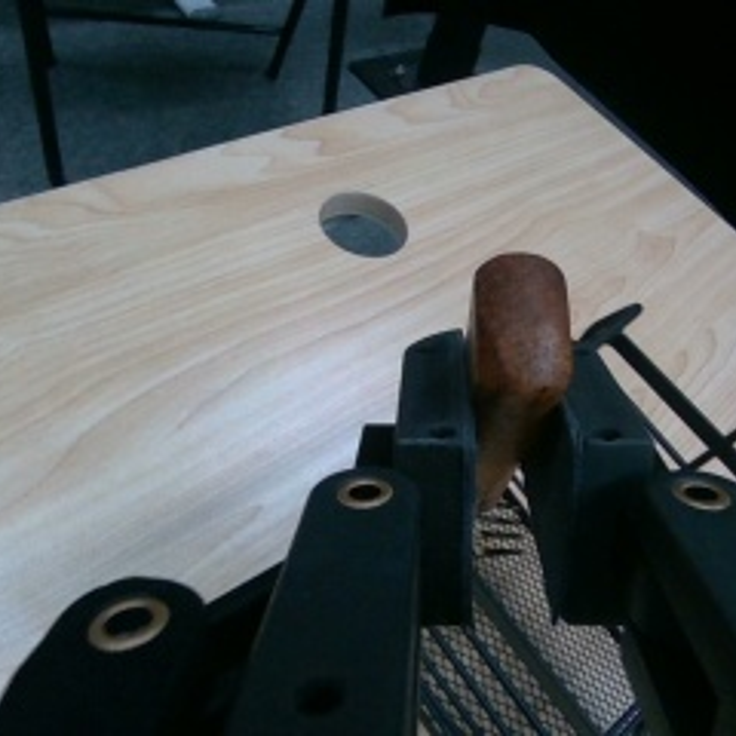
What's the span of the brown wooden handle along its longest direction? A rough figure will do.
Answer: 3 centimetres.
what depth is the brown wooden handle at
[A] 12 centimetres
[B] 8 centimetres
[C] 6 centimetres
Answer: B
